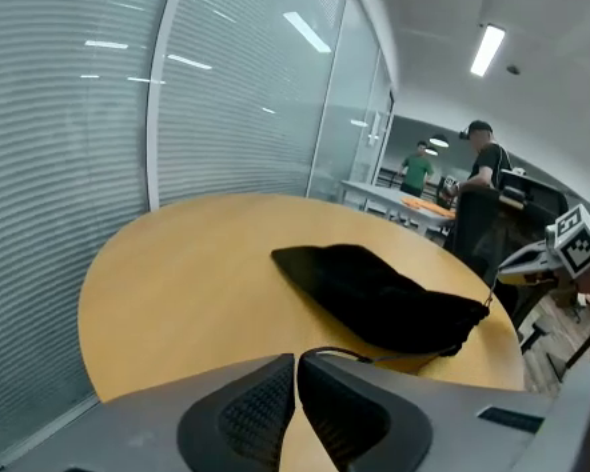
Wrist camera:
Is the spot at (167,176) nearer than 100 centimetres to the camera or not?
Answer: yes
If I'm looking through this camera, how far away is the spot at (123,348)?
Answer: 15.4 centimetres
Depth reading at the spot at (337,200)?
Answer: 215.6 centimetres
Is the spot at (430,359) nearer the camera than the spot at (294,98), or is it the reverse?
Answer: the spot at (430,359)
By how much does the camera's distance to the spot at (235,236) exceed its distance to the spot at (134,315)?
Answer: 24.3 centimetres
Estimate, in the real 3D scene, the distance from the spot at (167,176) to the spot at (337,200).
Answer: 180.2 centimetres
